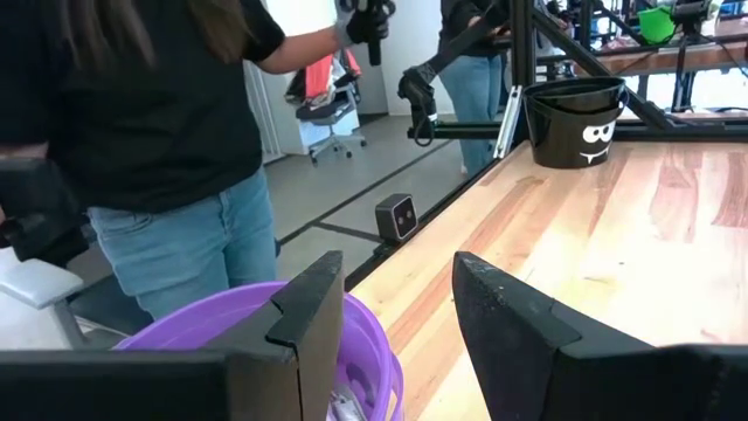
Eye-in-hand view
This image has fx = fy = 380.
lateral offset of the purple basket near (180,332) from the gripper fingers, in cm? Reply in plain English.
The lateral shift required before the jaws line up with the purple basket near (180,332) is 11.8 centimetres to the left.

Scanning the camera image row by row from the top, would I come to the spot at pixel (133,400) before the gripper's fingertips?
No.

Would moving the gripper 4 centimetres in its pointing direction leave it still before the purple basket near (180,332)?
yes

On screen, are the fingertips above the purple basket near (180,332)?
Yes.

